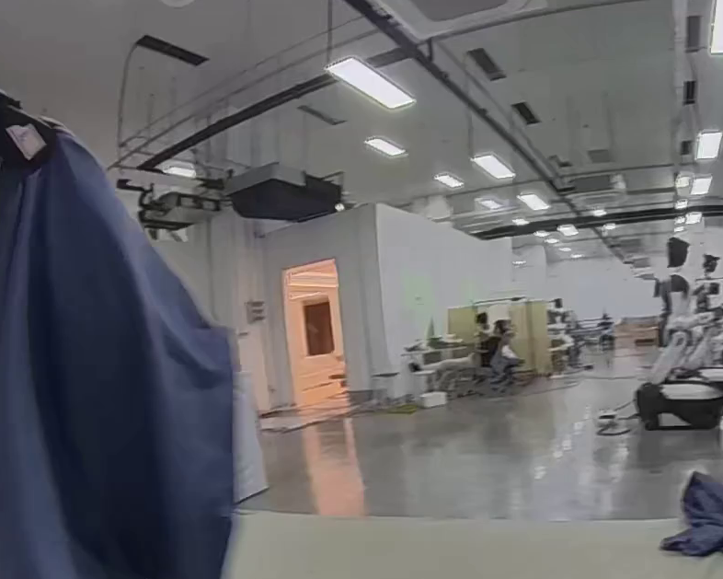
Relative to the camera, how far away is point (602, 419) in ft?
13.584

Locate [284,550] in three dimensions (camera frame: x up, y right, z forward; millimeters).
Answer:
(-592, -210, 1138)

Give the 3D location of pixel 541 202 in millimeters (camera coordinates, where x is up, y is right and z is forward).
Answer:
(1387, 2628, 7647)

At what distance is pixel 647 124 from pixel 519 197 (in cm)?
228.5

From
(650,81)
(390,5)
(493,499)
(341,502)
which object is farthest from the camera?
(650,81)

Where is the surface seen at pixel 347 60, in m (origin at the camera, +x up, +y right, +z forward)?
(2.071, -0.237, 4.609)

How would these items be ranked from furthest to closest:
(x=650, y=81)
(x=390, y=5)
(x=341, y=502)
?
(x=650, y=81)
(x=390, y=5)
(x=341, y=502)

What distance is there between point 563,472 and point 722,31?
4.042m

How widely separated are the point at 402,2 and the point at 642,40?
14.369 feet

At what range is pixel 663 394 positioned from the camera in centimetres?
355.8

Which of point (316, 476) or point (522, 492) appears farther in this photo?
point (316, 476)

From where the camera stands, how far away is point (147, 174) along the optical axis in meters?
7.455

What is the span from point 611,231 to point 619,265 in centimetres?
55.0

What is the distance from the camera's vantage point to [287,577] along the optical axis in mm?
974

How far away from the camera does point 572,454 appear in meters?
3.366

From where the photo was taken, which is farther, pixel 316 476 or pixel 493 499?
pixel 316 476

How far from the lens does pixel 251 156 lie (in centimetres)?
797.6

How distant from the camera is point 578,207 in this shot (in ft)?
24.511

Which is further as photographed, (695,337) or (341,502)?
(695,337)

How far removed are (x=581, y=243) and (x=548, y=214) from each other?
73.7 centimetres

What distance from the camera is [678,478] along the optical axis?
242.0 cm

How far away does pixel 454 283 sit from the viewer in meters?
7.925

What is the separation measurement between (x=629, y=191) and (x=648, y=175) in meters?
0.383
